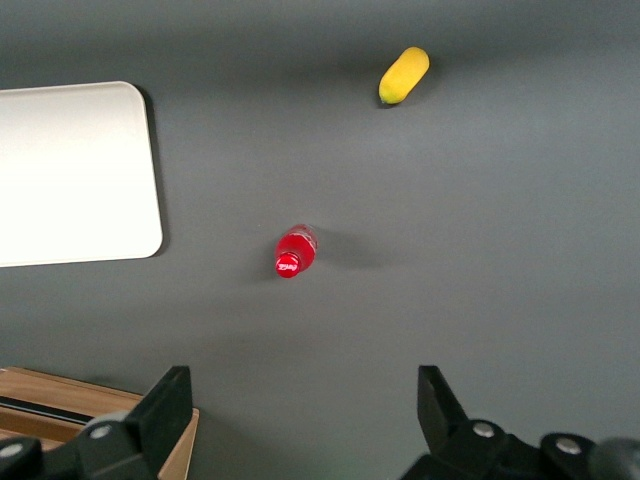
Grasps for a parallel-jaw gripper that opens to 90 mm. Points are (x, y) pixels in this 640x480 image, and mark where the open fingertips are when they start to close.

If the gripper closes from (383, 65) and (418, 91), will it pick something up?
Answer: Yes

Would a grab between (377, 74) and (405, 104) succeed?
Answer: Yes

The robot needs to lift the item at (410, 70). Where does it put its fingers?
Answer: [[385, 63], [417, 93]]

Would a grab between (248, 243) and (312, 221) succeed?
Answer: No

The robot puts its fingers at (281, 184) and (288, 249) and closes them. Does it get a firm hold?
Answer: No

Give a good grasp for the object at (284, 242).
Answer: [[260, 265], [320, 250]]

